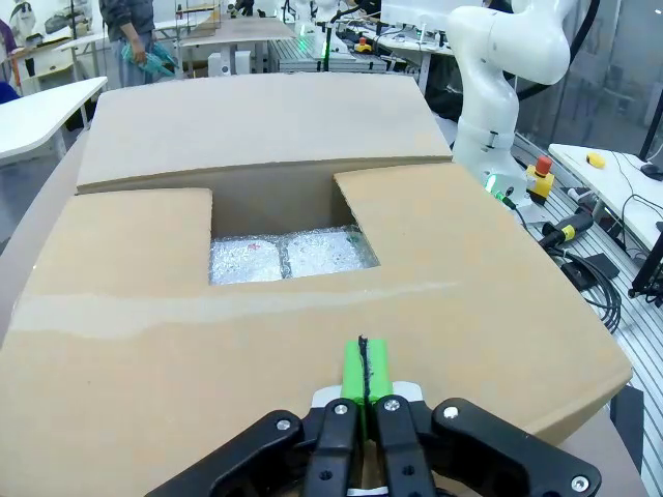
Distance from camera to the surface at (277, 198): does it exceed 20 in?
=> No
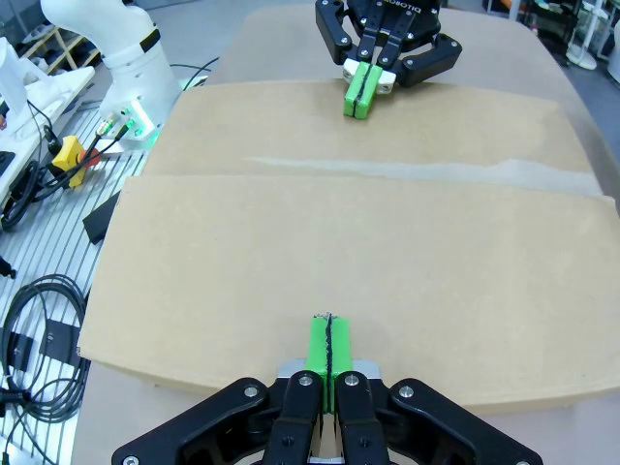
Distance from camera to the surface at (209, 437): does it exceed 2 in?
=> Yes
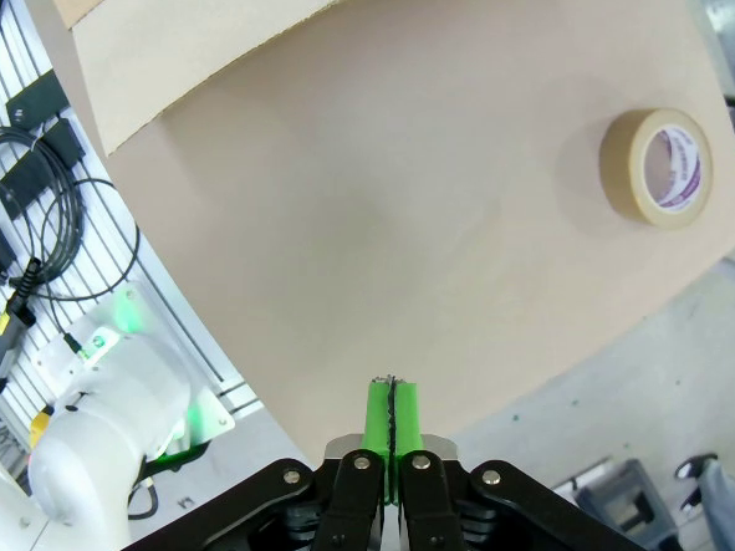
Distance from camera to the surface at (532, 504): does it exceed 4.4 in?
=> No
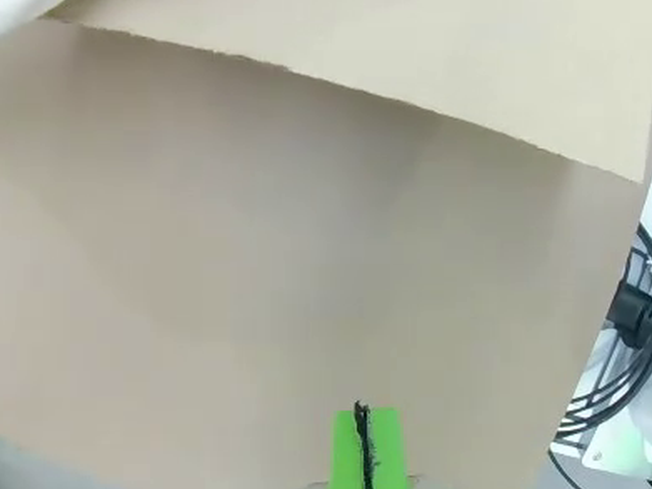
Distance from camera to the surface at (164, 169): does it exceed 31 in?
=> No
